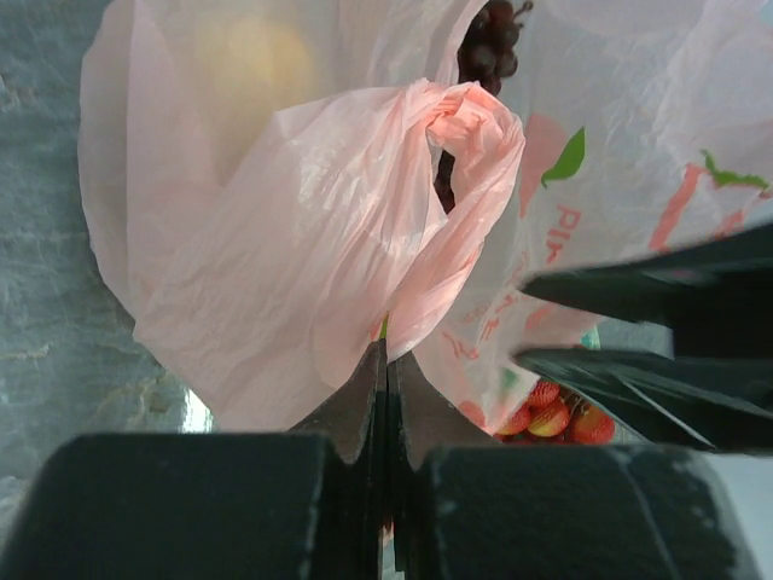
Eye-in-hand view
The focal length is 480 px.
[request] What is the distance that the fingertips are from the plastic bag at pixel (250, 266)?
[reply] I estimate 7.4 centimetres.
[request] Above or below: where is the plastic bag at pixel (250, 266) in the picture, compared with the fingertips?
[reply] In the picture, the plastic bag at pixel (250, 266) is above the fingertips.
